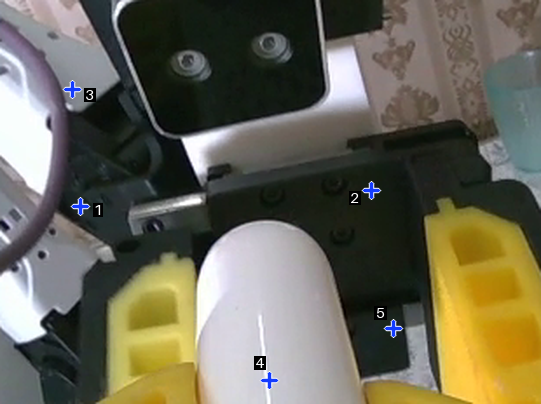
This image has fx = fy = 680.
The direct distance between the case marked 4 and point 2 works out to 10.3 centimetres.
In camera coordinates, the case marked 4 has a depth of 7.7 centimetres.
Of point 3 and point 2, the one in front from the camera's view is point 2.
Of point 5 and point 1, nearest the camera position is point 5.
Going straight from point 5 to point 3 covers 18.6 centimetres.
